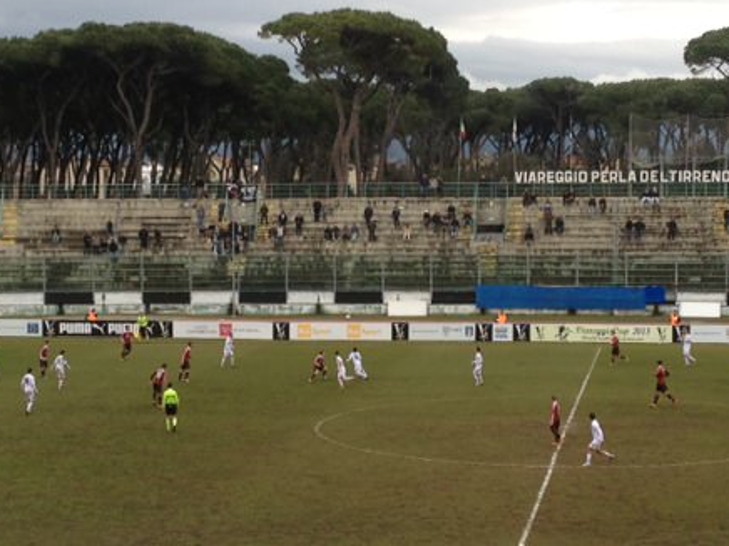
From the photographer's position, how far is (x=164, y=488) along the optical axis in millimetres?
30869

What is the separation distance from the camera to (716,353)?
61082 millimetres

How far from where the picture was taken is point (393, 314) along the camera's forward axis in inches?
3074

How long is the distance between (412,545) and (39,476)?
36.8 feet

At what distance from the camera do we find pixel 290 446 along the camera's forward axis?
3641 cm

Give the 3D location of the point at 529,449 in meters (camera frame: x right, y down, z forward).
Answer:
(4.46, 4.80, 35.59)

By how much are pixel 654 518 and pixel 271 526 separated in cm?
794

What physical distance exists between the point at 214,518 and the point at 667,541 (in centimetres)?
933

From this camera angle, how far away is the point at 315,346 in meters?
65.1

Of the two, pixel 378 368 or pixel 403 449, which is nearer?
pixel 403 449

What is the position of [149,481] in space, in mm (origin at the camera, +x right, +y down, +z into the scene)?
(-5131, 4995, 31666)

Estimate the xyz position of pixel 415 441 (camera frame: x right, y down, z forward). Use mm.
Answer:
(1435, 4755, 37117)

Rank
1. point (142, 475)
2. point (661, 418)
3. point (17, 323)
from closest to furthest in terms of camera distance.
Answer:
point (142, 475), point (661, 418), point (17, 323)

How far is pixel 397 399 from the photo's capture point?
45.9 meters

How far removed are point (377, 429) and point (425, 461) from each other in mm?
5343

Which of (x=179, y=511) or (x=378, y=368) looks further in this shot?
(x=378, y=368)

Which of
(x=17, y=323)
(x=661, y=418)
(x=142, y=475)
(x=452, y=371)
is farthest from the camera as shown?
(x=17, y=323)

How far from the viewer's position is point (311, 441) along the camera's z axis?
1465 inches

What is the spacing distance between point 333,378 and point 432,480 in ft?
68.7

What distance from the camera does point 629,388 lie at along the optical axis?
159ft

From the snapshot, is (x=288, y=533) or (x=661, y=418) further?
(x=661, y=418)

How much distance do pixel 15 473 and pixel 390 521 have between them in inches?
418

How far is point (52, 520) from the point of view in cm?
2761
